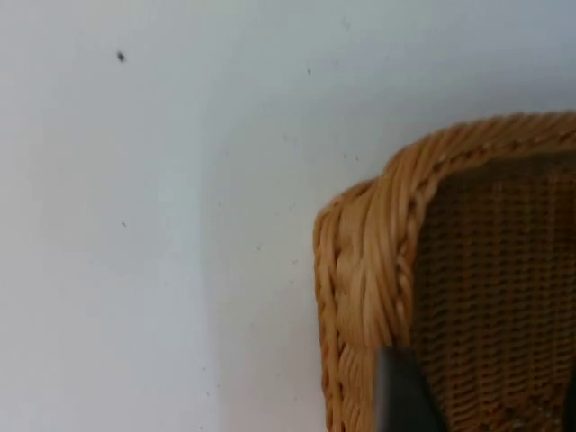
Q: The surface at (22, 374) or the surface at (536, 309): which one is farther away from the camera?
A: The surface at (536, 309)
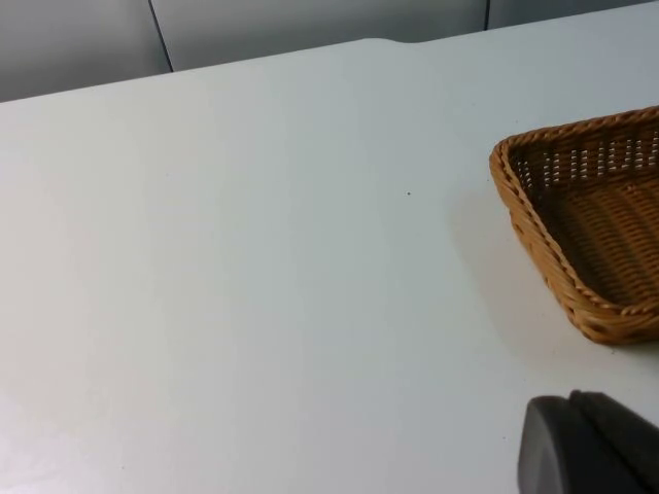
Q: The surface at (402, 101) or the surface at (340, 275): which one is farther away from the camera?
A: The surface at (402, 101)
